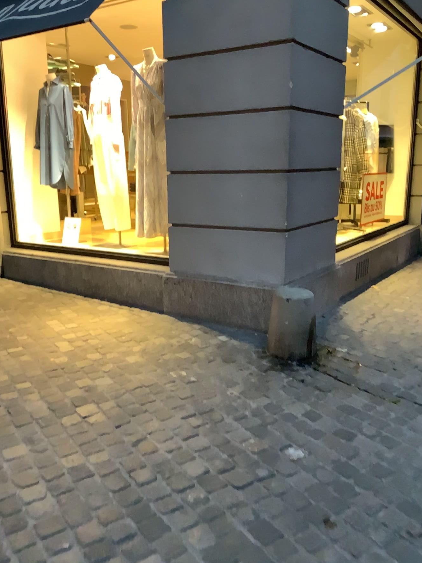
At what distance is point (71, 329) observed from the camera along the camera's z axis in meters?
3.75

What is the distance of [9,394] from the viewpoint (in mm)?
2778

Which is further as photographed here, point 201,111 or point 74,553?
point 201,111

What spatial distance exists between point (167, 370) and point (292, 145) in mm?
1813

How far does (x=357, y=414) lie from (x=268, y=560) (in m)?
1.13

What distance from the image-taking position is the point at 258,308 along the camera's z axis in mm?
3756

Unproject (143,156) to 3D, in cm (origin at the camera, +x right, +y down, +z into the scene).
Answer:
(-60, -111, 453)

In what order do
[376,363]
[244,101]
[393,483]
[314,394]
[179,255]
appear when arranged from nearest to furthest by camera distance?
[393,483] → [314,394] → [376,363] → [244,101] → [179,255]

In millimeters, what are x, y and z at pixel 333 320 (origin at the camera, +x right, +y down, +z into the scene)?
(980, 311, 4124)

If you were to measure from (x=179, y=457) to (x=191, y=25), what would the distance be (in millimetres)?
2925

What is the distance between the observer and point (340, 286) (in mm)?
4637

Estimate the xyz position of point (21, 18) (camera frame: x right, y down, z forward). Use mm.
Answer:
(-1398, -1941, 3731)

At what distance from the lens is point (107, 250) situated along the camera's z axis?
187 inches

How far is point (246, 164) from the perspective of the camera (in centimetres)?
360

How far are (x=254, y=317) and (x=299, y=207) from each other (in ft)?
2.92

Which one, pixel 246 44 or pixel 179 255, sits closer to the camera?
pixel 246 44

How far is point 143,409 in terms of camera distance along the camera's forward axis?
8.75 ft

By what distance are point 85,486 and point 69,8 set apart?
333 cm

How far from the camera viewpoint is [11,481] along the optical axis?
81.7 inches

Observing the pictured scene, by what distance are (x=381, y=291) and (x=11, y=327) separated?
3.38 meters

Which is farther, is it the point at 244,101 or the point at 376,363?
the point at 244,101

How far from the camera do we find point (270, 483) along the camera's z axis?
210 cm

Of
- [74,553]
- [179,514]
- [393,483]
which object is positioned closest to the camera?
[74,553]
